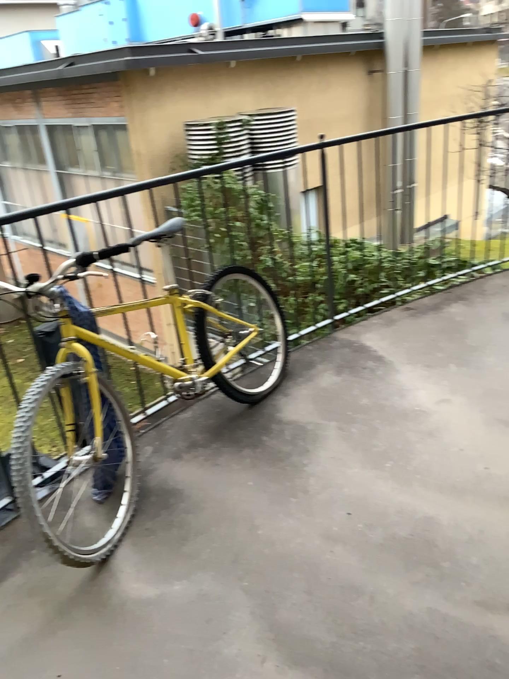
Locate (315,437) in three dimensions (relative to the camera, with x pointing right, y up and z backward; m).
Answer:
(0.25, -0.43, -2.30)

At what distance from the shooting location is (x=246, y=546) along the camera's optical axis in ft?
5.89

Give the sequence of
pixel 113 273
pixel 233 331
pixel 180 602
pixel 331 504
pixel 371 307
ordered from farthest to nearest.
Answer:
1. pixel 371 307
2. pixel 233 331
3. pixel 113 273
4. pixel 331 504
5. pixel 180 602

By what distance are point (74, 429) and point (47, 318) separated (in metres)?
0.43

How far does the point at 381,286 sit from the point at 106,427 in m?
2.01

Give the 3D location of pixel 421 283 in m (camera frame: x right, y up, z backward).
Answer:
(1.06, 0.30, -3.55)

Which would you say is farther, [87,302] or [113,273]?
[113,273]

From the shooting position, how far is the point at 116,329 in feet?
6.90

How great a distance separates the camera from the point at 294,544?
5.87ft

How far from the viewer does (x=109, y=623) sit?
5.18 ft

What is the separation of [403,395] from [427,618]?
113cm

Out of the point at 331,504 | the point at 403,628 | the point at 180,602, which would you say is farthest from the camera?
the point at 331,504

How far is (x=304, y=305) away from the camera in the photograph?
309 cm

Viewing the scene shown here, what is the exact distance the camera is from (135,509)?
2.00 metres

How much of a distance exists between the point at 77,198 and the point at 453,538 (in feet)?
5.59

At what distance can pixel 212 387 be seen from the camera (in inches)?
104

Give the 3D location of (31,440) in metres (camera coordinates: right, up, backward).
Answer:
(-0.84, -0.41, -2.13)

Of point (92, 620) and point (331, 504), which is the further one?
point (331, 504)

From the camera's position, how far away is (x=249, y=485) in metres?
2.06

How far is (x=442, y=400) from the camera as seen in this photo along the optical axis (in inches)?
96.3

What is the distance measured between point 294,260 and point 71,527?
172 cm

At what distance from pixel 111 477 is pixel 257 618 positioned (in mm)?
819

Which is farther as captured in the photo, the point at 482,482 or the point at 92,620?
the point at 482,482
